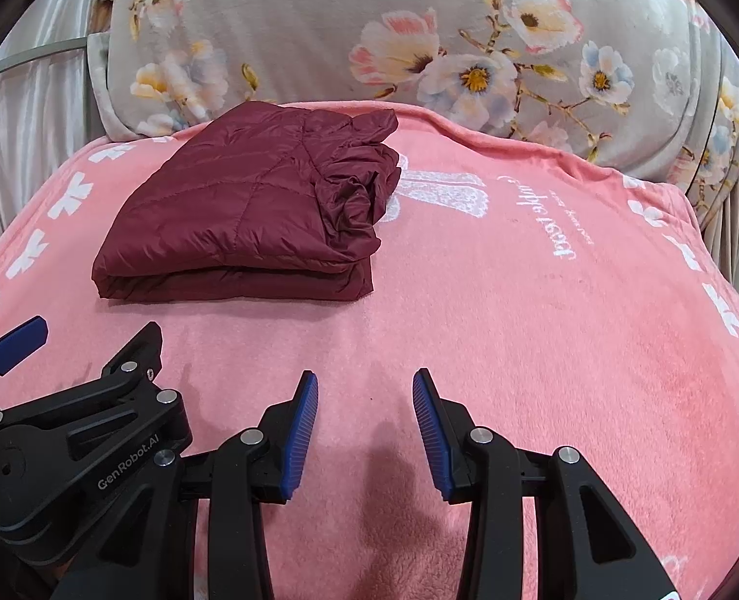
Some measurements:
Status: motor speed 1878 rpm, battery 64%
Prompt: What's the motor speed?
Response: 1878 rpm

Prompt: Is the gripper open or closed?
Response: The gripper in front is open, with a gap between its fingers.

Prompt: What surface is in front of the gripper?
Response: A pink cloth with white designs

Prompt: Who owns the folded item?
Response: I can't tell from the photo who owns it.

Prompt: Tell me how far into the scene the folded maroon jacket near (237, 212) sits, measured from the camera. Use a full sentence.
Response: Relative to the camera, the folded maroon jacket near (237, 212) sits at a depth of 176 mm.

